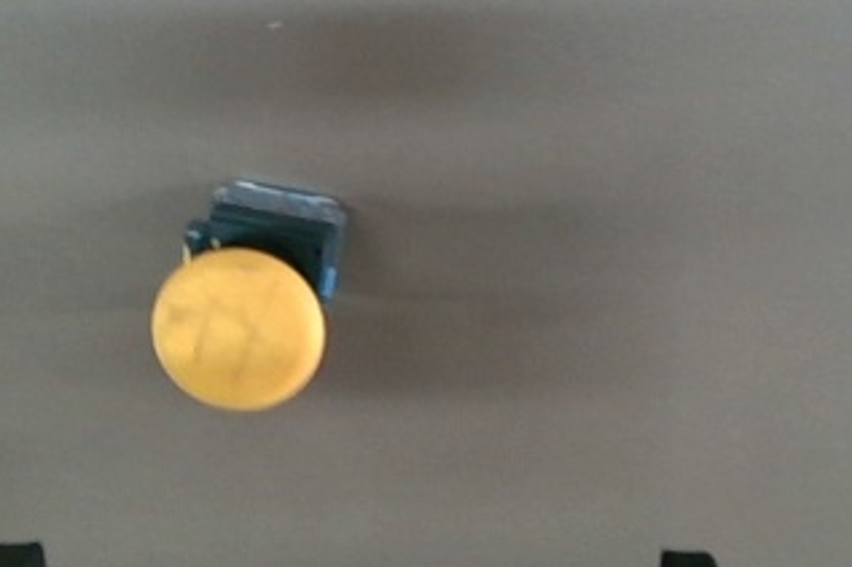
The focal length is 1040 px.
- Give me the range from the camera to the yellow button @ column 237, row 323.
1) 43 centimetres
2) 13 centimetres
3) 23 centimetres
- 3
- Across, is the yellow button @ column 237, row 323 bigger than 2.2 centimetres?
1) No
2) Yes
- 2
